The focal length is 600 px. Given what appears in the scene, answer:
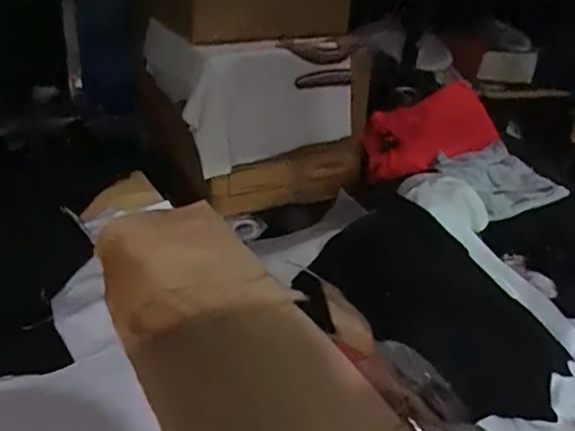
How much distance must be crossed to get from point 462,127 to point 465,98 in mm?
66

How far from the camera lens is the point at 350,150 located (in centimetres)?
124.8

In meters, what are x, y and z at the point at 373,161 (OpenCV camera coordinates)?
(0.181, -0.113, 1.254)

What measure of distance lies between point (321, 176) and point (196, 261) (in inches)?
43.32

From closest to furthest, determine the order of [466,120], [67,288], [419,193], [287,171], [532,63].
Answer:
[67,288] → [419,193] → [287,171] → [466,120] → [532,63]

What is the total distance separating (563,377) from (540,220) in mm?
425

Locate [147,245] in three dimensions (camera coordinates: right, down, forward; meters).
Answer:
(-0.038, 0.008, 0.162)

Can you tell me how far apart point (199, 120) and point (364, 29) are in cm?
83.2

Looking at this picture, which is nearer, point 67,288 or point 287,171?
point 67,288

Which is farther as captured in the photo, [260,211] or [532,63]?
[532,63]

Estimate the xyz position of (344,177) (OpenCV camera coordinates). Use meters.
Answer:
(0.122, -0.081, 1.282)

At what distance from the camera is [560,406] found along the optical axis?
84.5 centimetres

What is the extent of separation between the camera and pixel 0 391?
0.730 metres

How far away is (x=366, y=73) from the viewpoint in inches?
44.82

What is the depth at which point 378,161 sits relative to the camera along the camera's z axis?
1.254 m

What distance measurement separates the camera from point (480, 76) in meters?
1.908

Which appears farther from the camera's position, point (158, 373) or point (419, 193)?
point (419, 193)

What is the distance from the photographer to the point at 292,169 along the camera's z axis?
3.957 ft

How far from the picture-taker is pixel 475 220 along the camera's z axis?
3.620 ft

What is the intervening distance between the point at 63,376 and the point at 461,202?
70.9 centimetres

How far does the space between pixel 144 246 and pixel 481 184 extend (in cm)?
113.1

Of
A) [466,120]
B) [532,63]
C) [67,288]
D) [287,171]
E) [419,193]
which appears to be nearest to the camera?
[67,288]

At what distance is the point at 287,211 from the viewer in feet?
4.206
